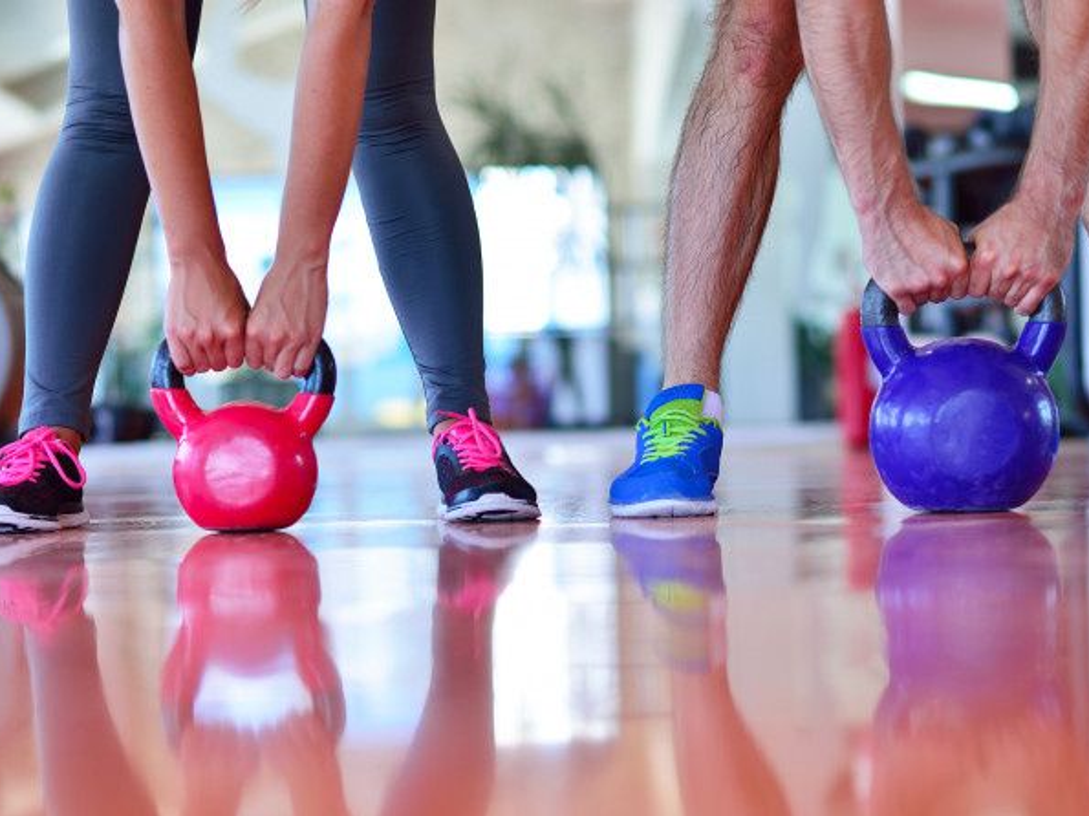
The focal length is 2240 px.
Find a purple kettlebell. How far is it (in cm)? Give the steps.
Pixel: (963, 412)
Opposite edges: (861, 310), (1040, 487)
Apparent size = √((1040 - 861)² + (487 - 310)²) = 252 px
Real size ≈ 22.7 cm
Depth = focal length · real size / apparent size = 2240 · 22.7 / 252 = 201.8 cm
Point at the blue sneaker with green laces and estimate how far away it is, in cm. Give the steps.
Pixel: (672, 458)
Opposite edges: (646, 516), (701, 385)
Apparent size = √((701 - 646)² + (516 - 385)²) = 142 px
Real size ≈ 13.7 cm
Depth = focal length · real size / apparent size = 2240 · 13.7 / 142 = 216.1 cm
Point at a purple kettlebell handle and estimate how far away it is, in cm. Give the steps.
Pixel: (901, 346)
Opposite edges: (861, 328), (1064, 332)
Apparent size = √((1064 - 861)² + (332 - 328)²) = 203 px
Real size ≈ 18.3 cm
Depth = focal length · real size / apparent size = 2240 · 18.3 / 203 = 201.9 cm
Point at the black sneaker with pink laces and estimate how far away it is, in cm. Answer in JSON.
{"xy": [28, 489], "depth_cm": 218.6}
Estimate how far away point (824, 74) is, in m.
1.961
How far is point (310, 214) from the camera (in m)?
1.948
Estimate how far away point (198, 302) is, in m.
1.933
